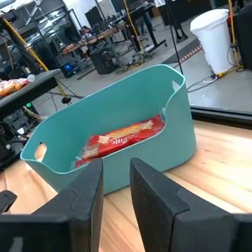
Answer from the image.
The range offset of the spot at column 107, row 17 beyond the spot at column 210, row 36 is 1.6 m.
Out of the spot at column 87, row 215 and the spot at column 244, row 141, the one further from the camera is the spot at column 244, row 141.
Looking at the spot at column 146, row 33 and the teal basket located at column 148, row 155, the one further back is the spot at column 146, row 33.
